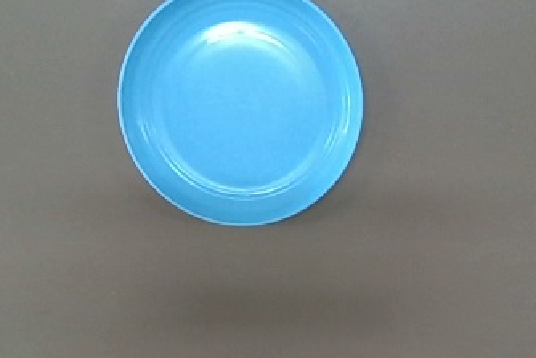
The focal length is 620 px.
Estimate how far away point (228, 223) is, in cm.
52.5
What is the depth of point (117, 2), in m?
0.503
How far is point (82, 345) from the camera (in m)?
0.588
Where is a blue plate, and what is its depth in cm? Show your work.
Location: (241, 97)
Opposite edges: (119, 101), (361, 101)
Size in the image = 361 - 119 = 242 px
True size ~ 19.5 cm
Depth = focal length * true size / size in the image = 620 * 19.5 / 242 = 50.0 cm
